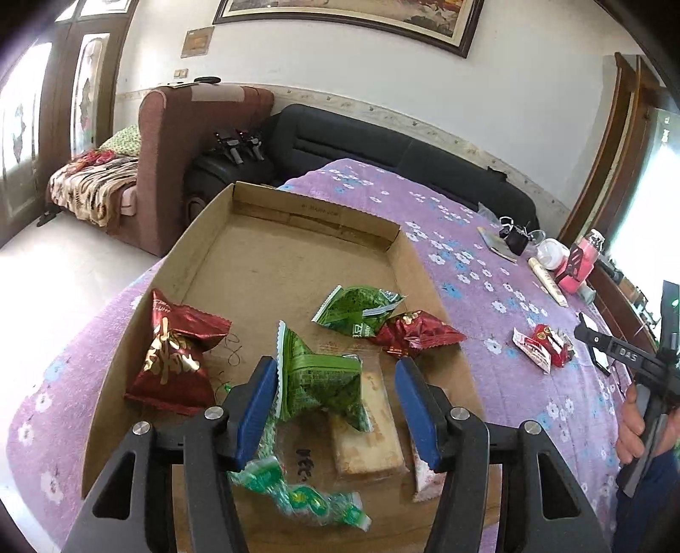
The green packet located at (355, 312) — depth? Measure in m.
0.18 m

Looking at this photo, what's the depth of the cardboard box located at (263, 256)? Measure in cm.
23 cm

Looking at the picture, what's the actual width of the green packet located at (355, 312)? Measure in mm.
45 mm

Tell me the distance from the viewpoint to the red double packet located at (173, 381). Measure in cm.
10 cm

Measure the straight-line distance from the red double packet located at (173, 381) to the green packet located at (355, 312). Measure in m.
0.13 m

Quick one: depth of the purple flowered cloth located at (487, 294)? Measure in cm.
32 cm

